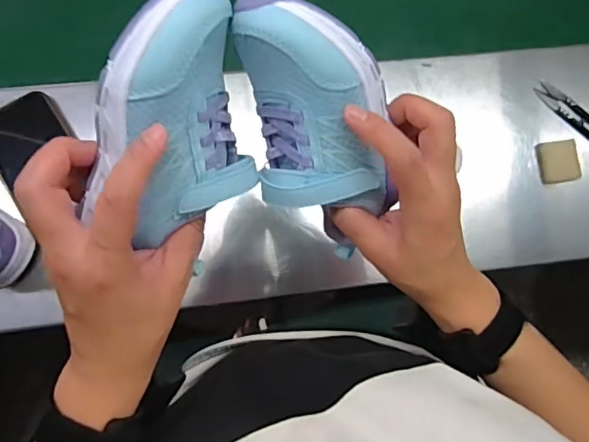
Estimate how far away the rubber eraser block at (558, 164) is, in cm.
57.8
